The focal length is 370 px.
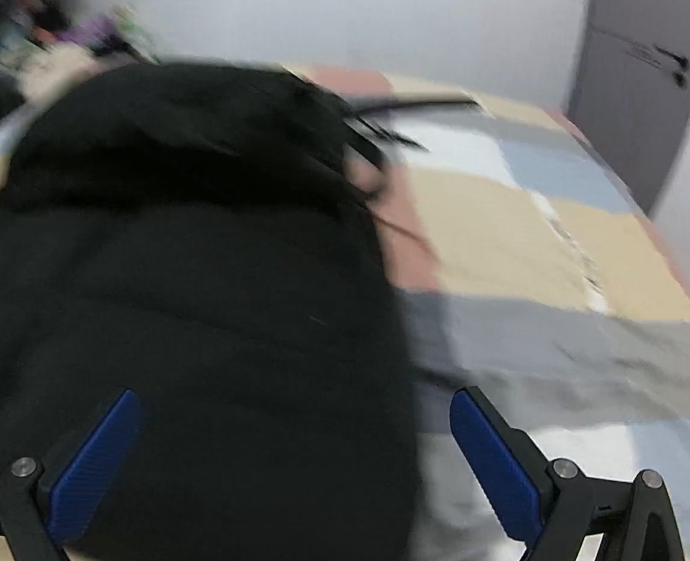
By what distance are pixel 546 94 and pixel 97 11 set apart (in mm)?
2421

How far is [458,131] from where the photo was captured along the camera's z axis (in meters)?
0.60

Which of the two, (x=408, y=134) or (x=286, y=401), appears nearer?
(x=286, y=401)

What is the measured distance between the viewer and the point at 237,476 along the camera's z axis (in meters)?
0.15

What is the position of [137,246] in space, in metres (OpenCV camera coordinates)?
(-0.169, -0.028, 0.267)

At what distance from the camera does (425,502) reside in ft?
0.66

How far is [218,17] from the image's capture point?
145.1 cm

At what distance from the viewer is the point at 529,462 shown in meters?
0.07

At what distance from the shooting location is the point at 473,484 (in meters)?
0.21

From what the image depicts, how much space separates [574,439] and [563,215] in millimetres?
336

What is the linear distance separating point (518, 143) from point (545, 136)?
0.12m

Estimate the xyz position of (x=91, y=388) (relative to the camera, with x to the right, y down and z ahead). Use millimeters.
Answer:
(-145, 63, 170)

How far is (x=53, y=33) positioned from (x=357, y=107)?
79.81 inches

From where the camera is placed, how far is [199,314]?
22.6 centimetres

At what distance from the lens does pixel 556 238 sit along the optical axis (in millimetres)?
415

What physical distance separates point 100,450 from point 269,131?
0.30 metres

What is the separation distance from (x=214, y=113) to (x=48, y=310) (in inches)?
8.74

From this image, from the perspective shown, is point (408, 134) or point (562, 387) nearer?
point (562, 387)

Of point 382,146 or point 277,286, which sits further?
point 382,146

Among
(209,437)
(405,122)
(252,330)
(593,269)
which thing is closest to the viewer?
(209,437)

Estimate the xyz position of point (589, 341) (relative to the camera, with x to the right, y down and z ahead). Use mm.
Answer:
(245, 58, 305)

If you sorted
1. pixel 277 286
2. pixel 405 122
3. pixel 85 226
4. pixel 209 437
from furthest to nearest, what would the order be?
pixel 405 122 > pixel 85 226 > pixel 277 286 > pixel 209 437

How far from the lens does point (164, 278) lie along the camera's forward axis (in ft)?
0.79
